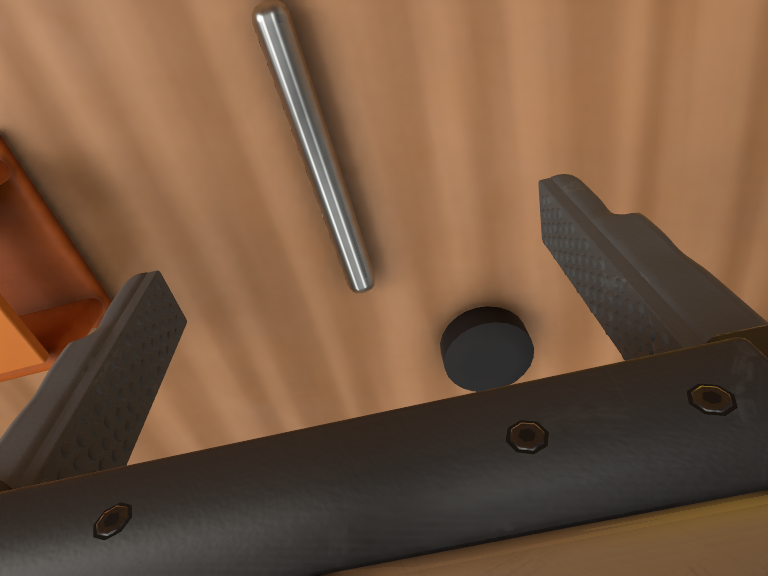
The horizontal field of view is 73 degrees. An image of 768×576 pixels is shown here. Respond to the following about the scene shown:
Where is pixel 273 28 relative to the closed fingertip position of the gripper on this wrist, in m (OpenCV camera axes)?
(-0.030, -0.083, 0.032)

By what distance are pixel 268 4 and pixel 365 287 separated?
4.86 inches

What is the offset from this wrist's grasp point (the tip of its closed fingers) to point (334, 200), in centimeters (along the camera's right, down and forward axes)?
(-1.2, -2.8, 6.9)

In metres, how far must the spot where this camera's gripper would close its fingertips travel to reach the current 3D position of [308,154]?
0.08

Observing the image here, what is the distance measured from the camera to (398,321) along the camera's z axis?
27.6cm

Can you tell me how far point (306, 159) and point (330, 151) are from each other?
1.0 cm

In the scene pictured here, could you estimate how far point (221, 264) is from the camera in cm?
25.0

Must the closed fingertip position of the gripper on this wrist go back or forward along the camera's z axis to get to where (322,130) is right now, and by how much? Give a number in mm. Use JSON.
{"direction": "forward", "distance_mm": 55}

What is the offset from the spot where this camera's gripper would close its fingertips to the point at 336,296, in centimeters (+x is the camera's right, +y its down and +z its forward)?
(-1.5, 1.4, 11.2)

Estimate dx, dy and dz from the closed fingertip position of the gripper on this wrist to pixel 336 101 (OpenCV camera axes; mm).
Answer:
(-10, -67, 60)

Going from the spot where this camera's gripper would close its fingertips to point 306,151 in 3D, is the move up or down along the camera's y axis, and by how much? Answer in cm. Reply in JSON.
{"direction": "up", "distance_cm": 4.6}

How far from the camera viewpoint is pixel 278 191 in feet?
0.76

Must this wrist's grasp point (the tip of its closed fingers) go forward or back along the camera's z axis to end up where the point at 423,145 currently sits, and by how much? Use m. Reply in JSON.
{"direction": "forward", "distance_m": 0.073}

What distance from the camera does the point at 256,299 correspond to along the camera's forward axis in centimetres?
26.2

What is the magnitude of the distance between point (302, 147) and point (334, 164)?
0.01 meters

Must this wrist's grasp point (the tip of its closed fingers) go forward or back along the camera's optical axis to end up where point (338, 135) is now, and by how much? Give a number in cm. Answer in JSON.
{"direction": "forward", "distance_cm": 6.8}

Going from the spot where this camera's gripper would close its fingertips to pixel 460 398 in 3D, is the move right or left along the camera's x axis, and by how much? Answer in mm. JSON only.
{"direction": "right", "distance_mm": 19}

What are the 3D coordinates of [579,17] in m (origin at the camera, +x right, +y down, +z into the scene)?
(0.076, -0.106, 0.201)

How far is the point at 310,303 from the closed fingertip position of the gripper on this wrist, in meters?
0.12

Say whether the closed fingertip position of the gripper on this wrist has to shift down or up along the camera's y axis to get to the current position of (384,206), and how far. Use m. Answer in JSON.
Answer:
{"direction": "up", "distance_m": 0.028}
